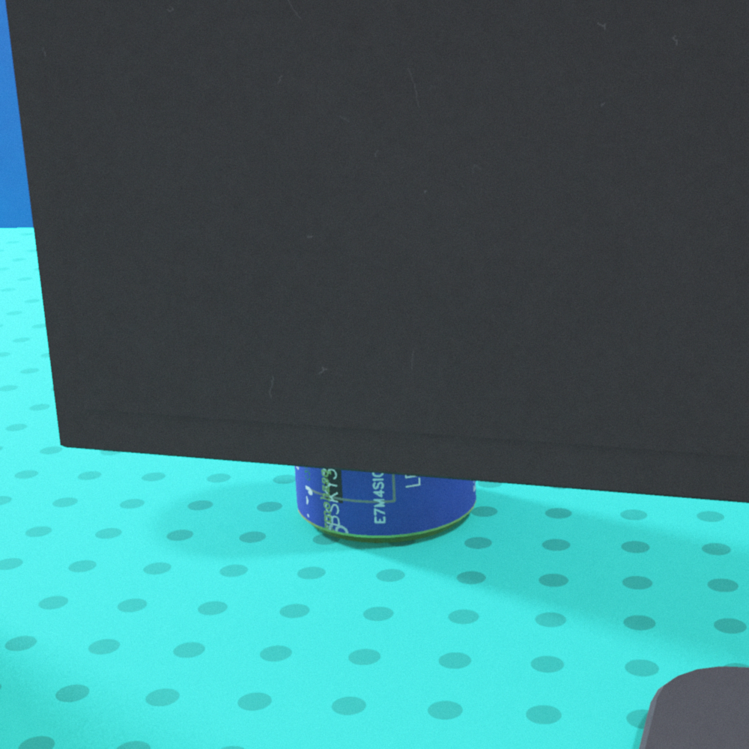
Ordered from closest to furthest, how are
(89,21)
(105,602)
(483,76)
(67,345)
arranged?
(483,76), (89,21), (67,345), (105,602)

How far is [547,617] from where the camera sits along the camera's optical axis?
477 millimetres

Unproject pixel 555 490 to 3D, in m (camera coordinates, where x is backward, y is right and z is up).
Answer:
(-0.582, 0.076, -0.049)

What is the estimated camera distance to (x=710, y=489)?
0.315m

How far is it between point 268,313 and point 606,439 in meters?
0.086

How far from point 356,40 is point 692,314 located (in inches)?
3.78

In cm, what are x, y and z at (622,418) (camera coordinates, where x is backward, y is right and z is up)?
(-31.6, 5.7, -1.0)

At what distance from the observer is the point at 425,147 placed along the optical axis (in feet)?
1.019

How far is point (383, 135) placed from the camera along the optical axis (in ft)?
1.026

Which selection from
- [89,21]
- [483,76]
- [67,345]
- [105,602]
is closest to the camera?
[483,76]

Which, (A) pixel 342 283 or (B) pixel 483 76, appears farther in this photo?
(A) pixel 342 283

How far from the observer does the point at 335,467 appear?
34.4cm

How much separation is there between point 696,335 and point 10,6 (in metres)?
0.180

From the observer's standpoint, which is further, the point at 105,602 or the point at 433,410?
the point at 105,602

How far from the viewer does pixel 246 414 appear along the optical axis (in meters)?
0.347

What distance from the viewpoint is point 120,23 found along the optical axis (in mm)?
324

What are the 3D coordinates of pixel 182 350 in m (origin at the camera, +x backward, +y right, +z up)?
(-0.347, -0.048, 0.006)

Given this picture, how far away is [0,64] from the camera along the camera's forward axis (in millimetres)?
1123

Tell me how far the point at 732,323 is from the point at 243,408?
4.78 inches

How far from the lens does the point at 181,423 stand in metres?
0.354

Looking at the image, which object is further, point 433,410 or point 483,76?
point 433,410

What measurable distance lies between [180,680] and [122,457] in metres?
0.211

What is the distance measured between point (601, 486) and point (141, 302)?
0.122 m
